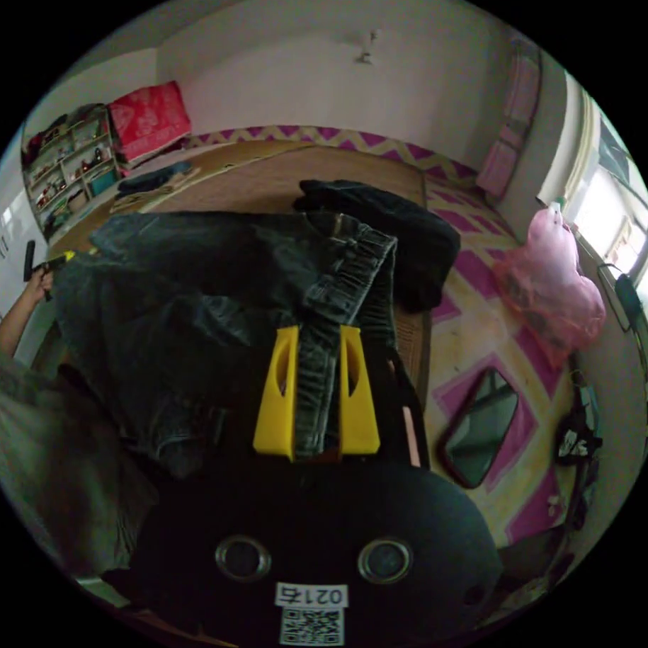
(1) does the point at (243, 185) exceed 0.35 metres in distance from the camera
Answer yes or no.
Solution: Yes
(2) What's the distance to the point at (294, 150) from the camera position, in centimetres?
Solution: 132.6 centimetres
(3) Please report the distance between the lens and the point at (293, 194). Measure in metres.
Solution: 0.682 metres
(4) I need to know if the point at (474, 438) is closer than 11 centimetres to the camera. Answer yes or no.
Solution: No
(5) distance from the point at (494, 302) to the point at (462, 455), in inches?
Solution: 17.9 inches
